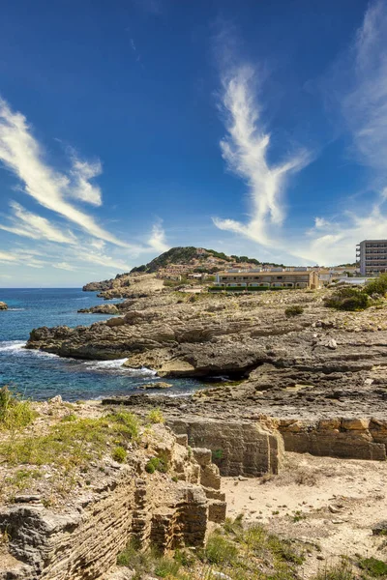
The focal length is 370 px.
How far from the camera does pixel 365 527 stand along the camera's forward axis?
11.7m

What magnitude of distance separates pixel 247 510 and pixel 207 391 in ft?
49.6

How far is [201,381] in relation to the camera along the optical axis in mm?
34031

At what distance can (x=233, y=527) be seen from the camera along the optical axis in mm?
11031

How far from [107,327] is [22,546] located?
43.3 m

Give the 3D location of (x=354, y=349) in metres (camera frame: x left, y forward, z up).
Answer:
(-13.74, 31.61, -5.08)

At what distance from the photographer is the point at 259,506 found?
535 inches

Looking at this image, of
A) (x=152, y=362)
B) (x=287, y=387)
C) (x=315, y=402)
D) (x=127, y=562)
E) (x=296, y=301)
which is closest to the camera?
(x=127, y=562)

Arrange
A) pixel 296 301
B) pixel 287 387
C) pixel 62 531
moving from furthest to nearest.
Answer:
pixel 296 301 → pixel 287 387 → pixel 62 531

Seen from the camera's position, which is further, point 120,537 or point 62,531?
point 120,537

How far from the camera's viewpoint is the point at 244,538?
10.3m

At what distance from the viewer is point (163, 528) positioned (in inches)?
344

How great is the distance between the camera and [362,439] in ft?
56.6

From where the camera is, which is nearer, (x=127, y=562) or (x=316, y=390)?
(x=127, y=562)

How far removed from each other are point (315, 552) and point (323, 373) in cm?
1958

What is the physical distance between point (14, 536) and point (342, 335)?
3491 cm

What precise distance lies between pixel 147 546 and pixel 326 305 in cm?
4905

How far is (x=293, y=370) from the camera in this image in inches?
1179

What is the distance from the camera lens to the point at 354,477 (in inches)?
605

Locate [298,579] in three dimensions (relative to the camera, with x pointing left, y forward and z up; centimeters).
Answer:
(-252, 891, -696)

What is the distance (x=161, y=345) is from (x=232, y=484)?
93.8ft

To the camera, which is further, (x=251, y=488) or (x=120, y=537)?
(x=251, y=488)

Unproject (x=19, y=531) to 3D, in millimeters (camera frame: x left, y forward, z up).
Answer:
(2788, 5949, -3876)
